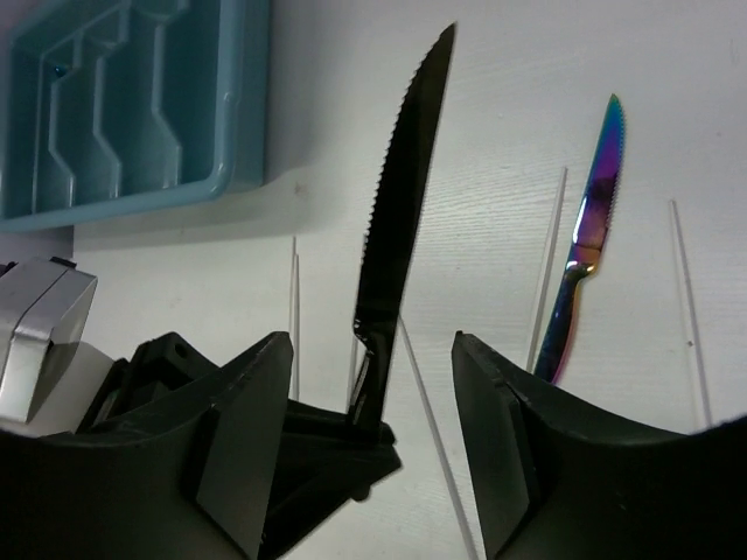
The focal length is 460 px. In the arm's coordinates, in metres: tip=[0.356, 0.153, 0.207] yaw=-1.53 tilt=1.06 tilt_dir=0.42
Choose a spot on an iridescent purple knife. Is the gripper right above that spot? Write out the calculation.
Iridescent purple knife: at (584, 257)
Where the gripper would land: (536, 329)
Gap right in the picture ≈ 0.032 m
Gap up in the picture ≈ 0.048 m
Picture right, in the arm's axes = (cos(yaw), sin(yaw)) = (cos(-1.53), sin(-1.53)) = (0.041, -0.999)
Picture up, in the arm's axes = (-sin(yaw), cos(yaw)) = (0.999, 0.041)
Move = gap right × picture right + gap up × picture up = 0.032 × (0.041, -0.999) + 0.048 × (0.999, 0.041) = (0.049, -0.030) m
Target = tip + move = (0.356, 0.153) + (0.049, -0.030) = (0.405, 0.123) m
Length of the move = √(0.049² + (-0.030)²) = 0.057 m
Lined up (within 0.02 m)? 0.057 ≥ 0.02, so no
